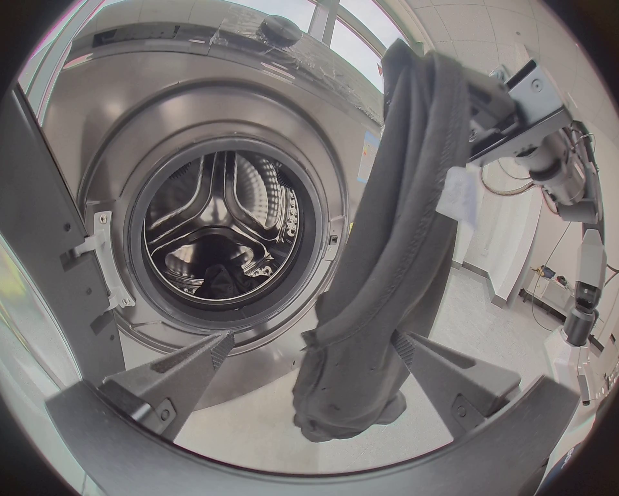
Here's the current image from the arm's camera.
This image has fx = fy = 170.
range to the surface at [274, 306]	0.337 meters
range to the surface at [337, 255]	0.389 meters
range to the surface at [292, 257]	0.368 meters
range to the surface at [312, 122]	0.230 meters
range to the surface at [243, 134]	0.186 meters
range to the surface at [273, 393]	0.410 meters
